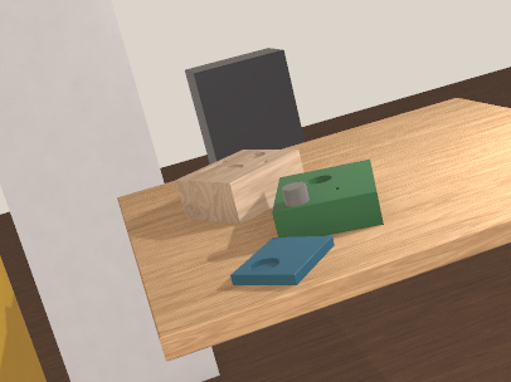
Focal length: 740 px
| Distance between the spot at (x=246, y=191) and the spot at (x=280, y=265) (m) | 0.248 |
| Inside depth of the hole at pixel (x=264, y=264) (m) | 0.006 |
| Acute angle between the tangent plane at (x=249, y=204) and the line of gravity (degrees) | 0 |
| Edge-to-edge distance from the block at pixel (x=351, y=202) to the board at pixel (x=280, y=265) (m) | 0.006 |
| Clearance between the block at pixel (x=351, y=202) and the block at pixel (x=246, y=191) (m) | 0.022 |
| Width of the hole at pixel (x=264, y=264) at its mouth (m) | 0.037 |
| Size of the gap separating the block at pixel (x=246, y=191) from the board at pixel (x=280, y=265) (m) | 0.133 |
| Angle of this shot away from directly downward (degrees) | 74 |
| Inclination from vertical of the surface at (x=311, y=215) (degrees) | 0 |
